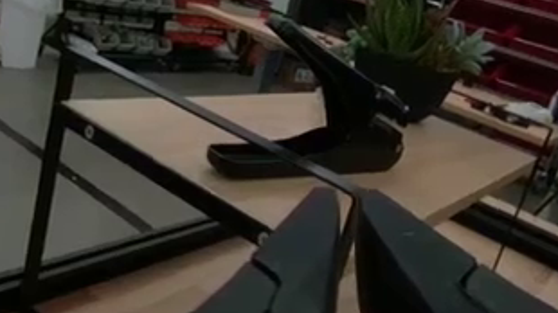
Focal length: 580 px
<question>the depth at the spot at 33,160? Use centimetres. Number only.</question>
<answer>227.4</answer>
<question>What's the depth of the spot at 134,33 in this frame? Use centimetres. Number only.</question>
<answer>407.6</answer>
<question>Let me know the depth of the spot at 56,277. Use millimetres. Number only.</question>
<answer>414</answer>
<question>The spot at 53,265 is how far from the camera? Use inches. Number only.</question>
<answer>16.5</answer>
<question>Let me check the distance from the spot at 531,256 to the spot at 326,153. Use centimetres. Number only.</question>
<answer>49.6</answer>
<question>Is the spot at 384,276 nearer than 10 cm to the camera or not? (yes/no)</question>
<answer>yes</answer>
